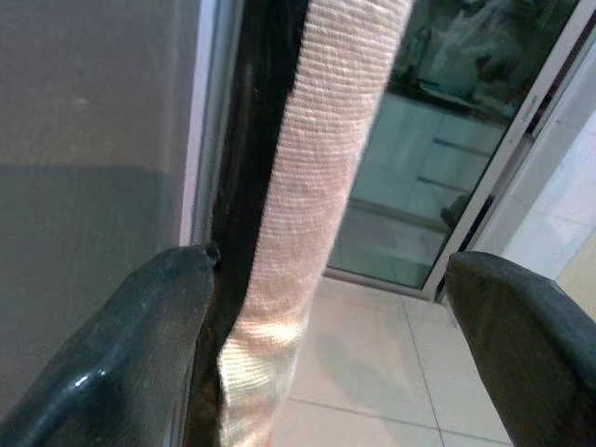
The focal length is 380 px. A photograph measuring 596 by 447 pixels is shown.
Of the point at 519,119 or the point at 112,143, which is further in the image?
the point at 519,119

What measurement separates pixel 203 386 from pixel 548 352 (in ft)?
0.32

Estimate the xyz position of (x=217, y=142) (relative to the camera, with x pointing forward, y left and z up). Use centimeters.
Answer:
(9.3, 2.0, 2.0)

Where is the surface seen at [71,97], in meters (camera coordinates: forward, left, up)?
(0.086, 0.052, 0.028)

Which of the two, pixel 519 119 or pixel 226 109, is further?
pixel 519 119

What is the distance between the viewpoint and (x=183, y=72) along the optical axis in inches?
3.46

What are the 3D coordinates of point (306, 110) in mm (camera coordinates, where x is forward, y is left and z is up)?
(81, -2, 24)

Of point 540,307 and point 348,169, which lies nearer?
point 540,307

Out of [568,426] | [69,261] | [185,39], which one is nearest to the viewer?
[568,426]

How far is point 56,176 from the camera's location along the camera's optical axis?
97 mm

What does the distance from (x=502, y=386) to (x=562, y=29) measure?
1375 mm

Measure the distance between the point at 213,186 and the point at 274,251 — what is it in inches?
0.92

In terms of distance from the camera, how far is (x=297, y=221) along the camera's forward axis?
0.10 meters

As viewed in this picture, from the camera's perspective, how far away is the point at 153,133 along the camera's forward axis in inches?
3.79

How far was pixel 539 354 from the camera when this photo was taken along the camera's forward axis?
65 mm

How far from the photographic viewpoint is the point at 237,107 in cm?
8.4

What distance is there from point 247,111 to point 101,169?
0.146 ft

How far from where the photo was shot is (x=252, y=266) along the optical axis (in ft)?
0.33

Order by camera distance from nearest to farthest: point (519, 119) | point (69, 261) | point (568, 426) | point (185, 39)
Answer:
point (568, 426), point (185, 39), point (69, 261), point (519, 119)

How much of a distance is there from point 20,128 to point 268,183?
0.197 ft

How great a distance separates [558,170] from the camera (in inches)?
40.02

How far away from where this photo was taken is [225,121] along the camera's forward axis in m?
0.09
